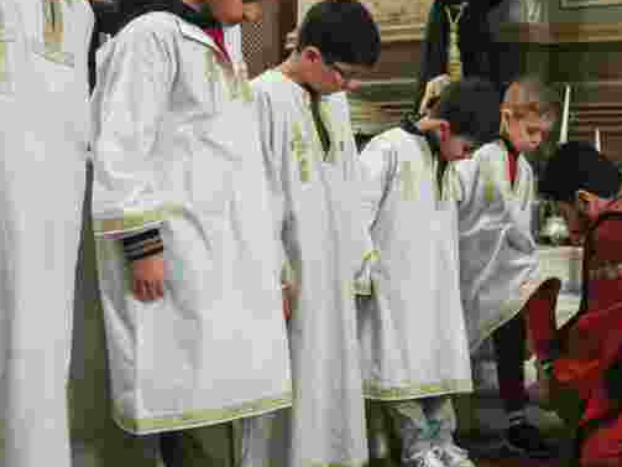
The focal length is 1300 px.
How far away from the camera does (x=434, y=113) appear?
139 inches

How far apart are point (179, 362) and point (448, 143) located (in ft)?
3.93

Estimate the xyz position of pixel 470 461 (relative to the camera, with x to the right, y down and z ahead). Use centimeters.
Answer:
(46, 65, 370)

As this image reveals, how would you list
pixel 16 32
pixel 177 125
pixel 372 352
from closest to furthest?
pixel 16 32
pixel 177 125
pixel 372 352

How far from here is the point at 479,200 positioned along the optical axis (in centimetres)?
386

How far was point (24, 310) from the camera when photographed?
88.9 inches

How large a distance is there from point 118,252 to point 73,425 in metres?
0.49

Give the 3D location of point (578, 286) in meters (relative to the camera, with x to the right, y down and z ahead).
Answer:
(1.03, 0.20, 4.95)

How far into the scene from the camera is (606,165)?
372cm

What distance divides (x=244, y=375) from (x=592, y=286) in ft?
4.48

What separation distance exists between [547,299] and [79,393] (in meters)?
1.54

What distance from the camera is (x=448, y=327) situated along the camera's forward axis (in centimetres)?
349

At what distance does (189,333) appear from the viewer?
261 centimetres

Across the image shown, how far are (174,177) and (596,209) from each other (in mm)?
1474

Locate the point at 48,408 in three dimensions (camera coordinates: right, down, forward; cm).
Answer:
(-45, 30, 228)

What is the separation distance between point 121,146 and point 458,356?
1.33m

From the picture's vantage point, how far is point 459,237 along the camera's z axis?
3.86 m

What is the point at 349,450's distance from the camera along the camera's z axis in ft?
10.1

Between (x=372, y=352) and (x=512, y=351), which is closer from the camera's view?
(x=372, y=352)

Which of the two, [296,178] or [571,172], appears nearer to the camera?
[296,178]

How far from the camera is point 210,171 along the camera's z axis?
2690 mm

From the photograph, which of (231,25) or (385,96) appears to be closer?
(231,25)

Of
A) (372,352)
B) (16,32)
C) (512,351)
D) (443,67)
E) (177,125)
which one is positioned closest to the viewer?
(16,32)
